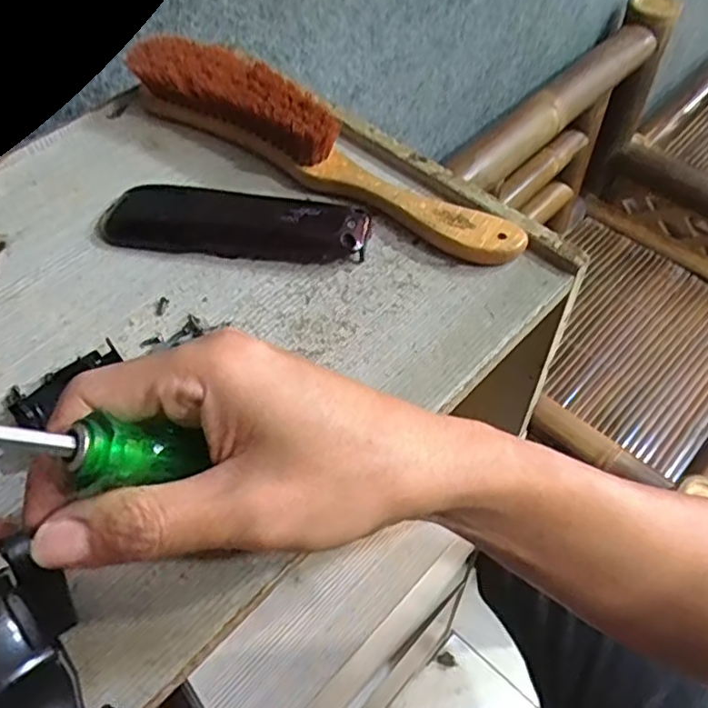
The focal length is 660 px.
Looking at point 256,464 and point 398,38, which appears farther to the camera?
point 398,38

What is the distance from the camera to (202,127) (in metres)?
0.41

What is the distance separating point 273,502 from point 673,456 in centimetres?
98.7

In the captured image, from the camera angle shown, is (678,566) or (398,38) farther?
(398,38)

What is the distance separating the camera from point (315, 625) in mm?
507

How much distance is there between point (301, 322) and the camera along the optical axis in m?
0.33

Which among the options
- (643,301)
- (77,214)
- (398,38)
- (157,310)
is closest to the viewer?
(157,310)

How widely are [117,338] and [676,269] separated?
1050 millimetres

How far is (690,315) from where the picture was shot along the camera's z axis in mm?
1090

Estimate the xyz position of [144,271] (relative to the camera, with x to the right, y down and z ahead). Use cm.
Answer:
(-11.0, -4.4, 34.9)

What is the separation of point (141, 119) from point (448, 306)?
239mm

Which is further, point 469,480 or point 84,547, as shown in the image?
point 469,480

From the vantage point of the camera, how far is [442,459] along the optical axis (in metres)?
0.23

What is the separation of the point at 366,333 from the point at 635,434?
87.0 cm

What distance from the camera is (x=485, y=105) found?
33.15 inches

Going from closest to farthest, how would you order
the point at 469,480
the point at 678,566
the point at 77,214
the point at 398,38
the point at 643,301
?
the point at 469,480
the point at 678,566
the point at 77,214
the point at 398,38
the point at 643,301

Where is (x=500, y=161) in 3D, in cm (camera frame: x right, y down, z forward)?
(17.6, -23.1, 78.2)

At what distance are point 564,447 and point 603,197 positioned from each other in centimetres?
54.1

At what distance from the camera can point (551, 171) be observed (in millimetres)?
957

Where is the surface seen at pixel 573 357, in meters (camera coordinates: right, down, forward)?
(0.353, 0.006, 1.045)

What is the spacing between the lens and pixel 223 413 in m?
0.21

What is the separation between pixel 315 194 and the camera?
14.76 inches

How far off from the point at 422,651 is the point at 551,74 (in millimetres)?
905
